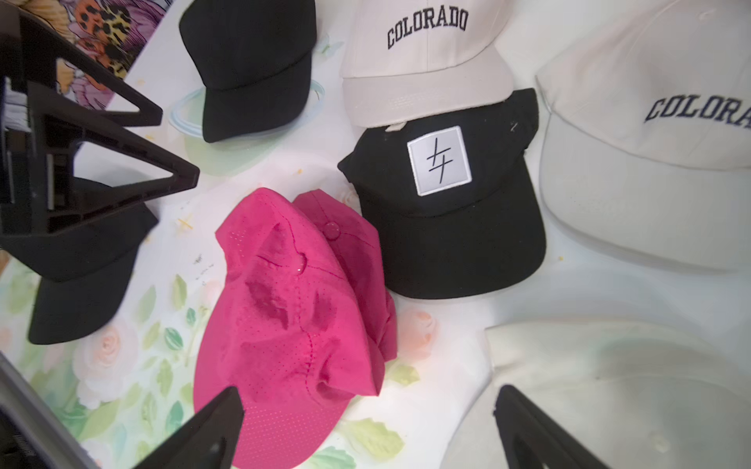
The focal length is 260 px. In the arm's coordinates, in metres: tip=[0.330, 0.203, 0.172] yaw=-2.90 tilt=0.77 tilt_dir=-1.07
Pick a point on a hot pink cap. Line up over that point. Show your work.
Hot pink cap: pixel (298, 342)
Going straight down, the gripper lands at: (412, 351)
Error right in the picture ≈ -0.070 m
Error up in the picture ≈ 0.011 m
Picture right, in the arm's axes = (cos(yaw), sin(yaw)) = (cos(-2.90), sin(-2.90)) = (-0.971, -0.239)
Picture up, in the arm's axes = (-sin(yaw), cos(yaw)) = (0.239, -0.971)
Move = error right × picture right + error up × picture up = -0.070 × (-0.971, -0.239) + 0.011 × (0.239, -0.971) = (0.071, 0.006) m
Goal = tip + move = (0.330, 0.203) + (0.071, 0.006) = (0.401, 0.209) m
Length of the move = √(0.071² + 0.006²) = 0.071 m
Lined up already (within 0.02 m)? 0.071 ≥ 0.02, so no
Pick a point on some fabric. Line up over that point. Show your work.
Fabric: pixel (423, 65)
Going straight down, the gripper lands at: (412, 351)
Error right in the picture ≈ 0.025 m
Error up in the picture ≈ 0.282 m
Picture right, in the arm's axes = (cos(yaw), sin(yaw)) = (cos(-2.90), sin(-2.90)) = (-0.971, -0.239)
Picture up, in the arm's axes = (-sin(yaw), cos(yaw)) = (0.239, -0.971)
Move = error right × picture right + error up × picture up = 0.025 × (-0.971, -0.239) + 0.282 × (0.239, -0.971) = (0.043, -0.280) m
Goal = tip + move = (0.330, 0.203) + (0.043, -0.280) = (0.373, -0.077) m
Length of the move = √(0.043² + (-0.280)²) = 0.283 m
Lined up already (within 0.02 m)? 0.283 ≥ 0.02, so no
